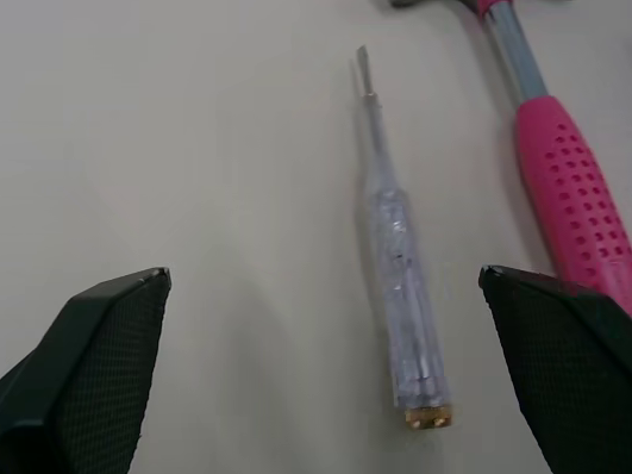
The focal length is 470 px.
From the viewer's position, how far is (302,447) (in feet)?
0.389

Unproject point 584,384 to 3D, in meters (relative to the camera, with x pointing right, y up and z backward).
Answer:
(0.038, -0.021, -0.068)

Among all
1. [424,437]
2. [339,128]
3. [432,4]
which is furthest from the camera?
[432,4]

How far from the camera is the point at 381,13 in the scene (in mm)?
191

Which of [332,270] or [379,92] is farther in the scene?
[379,92]

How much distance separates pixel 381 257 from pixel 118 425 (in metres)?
0.083

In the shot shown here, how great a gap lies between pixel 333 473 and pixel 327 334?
0.118 ft

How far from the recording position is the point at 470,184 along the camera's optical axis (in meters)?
0.158

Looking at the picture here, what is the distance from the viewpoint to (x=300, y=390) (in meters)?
0.126

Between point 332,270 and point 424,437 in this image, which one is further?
point 332,270

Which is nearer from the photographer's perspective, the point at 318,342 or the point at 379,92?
the point at 318,342

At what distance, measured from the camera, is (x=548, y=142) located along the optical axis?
0.146m

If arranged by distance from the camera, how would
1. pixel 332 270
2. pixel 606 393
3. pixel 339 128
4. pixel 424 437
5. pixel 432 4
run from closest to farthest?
pixel 606 393
pixel 424 437
pixel 332 270
pixel 339 128
pixel 432 4

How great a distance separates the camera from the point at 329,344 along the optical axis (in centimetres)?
13.3

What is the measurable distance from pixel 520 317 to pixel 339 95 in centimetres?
11.2

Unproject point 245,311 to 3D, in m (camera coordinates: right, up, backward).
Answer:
(-0.020, -0.021, -0.134)

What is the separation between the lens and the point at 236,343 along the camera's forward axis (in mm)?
129

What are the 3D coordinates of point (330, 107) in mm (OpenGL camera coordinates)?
(5, 46, -170)

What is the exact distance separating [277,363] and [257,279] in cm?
2.6

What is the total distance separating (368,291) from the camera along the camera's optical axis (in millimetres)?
140

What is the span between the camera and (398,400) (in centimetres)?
11.5

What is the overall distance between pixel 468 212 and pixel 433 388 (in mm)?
63

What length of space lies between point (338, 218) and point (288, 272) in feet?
0.079
